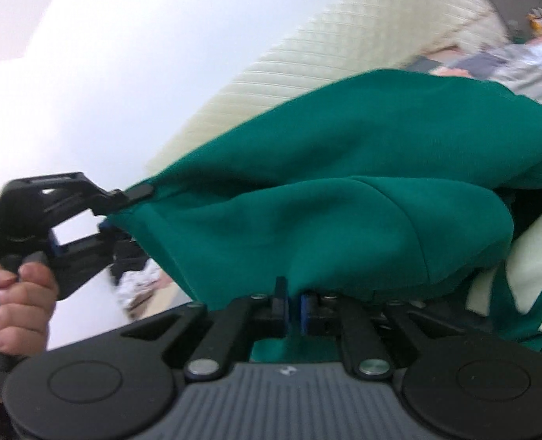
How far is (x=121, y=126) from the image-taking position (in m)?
1.460

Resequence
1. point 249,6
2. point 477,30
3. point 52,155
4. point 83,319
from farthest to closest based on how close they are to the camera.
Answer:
1. point 52,155
2. point 83,319
3. point 249,6
4. point 477,30

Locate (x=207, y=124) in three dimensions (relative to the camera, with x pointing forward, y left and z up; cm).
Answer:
(127.9, 29.9, 43.8)

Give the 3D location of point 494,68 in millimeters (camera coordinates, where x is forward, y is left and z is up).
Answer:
(552, -616, 427)

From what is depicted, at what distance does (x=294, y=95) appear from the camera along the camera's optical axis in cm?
112.1

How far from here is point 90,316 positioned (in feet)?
4.128

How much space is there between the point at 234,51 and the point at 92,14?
1.025 meters

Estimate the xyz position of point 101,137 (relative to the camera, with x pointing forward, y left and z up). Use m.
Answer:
(1.521, 1.042, 0.491)

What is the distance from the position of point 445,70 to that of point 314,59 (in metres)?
0.538

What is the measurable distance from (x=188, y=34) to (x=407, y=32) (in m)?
0.986

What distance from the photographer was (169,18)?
113.5 cm

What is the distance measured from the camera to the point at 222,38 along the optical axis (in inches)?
44.85

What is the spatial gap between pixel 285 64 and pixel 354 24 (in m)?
0.328

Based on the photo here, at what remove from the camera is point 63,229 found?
132.8 centimetres

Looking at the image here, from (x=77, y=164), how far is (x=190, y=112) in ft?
3.126

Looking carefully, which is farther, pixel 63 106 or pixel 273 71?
pixel 63 106

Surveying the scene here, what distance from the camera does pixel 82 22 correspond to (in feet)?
3.894

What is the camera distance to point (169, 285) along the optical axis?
44.78 inches

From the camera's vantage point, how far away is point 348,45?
961 millimetres

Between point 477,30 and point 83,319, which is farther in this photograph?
point 83,319

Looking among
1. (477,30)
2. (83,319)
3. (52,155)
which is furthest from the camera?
(52,155)

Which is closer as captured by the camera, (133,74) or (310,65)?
(310,65)

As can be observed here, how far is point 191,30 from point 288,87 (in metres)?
0.587
